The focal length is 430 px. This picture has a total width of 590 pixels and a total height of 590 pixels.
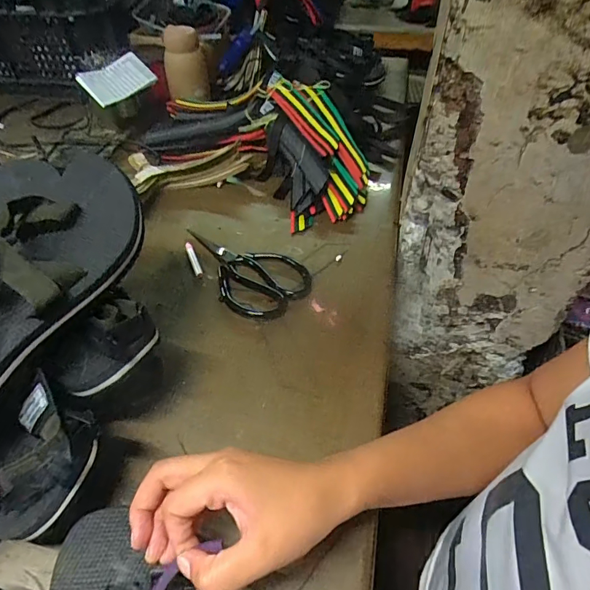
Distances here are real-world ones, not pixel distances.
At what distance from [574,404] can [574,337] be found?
0.52 meters

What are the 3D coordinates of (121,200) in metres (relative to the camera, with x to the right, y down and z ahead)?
(-0.139, -0.076, 0.346)

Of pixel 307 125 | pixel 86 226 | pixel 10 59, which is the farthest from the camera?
pixel 10 59

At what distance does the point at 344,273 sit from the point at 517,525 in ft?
1.08

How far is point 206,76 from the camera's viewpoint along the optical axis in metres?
0.87

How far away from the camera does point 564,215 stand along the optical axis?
42.3 centimetres

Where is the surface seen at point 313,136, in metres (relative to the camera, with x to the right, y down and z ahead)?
(0.026, -0.231, 0.628)

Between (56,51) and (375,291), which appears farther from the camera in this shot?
(56,51)

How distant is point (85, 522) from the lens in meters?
0.29

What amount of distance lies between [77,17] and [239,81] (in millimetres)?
302

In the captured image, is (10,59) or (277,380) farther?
(10,59)

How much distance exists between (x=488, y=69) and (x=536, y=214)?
0.15 m

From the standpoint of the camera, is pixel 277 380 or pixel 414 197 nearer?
pixel 277 380

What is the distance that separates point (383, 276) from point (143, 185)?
348mm

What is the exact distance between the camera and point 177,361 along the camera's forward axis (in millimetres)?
428

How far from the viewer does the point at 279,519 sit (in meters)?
0.25

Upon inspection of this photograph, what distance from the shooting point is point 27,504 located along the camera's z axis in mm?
281

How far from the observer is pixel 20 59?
0.85 metres

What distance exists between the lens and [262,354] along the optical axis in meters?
0.44

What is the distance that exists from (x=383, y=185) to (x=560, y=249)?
266mm

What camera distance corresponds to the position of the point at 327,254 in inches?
21.22

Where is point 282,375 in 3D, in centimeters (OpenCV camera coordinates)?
(-1.2, 7.9, 42.2)

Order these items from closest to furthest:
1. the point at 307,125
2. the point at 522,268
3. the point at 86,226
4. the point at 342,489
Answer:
the point at 342,489
the point at 86,226
the point at 522,268
the point at 307,125
